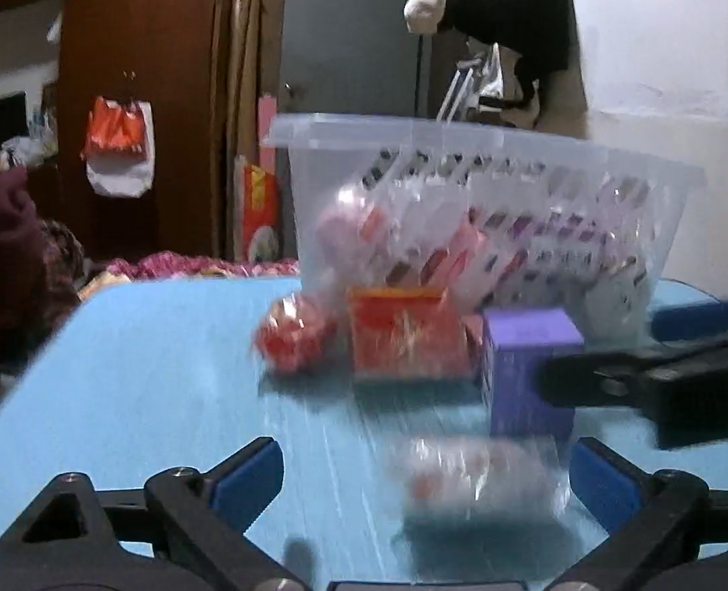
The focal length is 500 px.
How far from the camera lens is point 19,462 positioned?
6.75 inches

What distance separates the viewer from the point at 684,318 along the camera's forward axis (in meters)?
0.197

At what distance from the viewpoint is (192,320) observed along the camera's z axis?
31.7 cm

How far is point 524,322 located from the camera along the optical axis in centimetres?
20.9

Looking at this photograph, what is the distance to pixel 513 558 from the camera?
142 millimetres

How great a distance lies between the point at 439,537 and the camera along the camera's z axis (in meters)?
0.154

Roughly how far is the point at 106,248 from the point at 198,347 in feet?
7.537

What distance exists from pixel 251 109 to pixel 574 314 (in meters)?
2.565

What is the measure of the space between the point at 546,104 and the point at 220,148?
5.322 ft

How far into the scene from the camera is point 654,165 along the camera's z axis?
9.83 inches

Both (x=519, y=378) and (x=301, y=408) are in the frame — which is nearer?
(x=519, y=378)

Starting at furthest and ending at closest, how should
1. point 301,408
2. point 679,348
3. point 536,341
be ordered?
1. point 301,408
2. point 536,341
3. point 679,348

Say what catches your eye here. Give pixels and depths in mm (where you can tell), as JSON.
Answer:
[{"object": "grey door", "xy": [352, 21], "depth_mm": 2441}, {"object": "round red-filled clear bag", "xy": [294, 334]}]

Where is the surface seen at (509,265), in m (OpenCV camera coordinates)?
(0.083, -0.018, 0.278)

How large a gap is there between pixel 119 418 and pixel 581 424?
0.220 m

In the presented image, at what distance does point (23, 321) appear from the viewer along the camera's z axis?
74.3 cm

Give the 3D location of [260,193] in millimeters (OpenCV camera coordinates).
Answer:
(-540, -523, 2509)

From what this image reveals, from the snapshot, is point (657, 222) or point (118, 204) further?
point (118, 204)
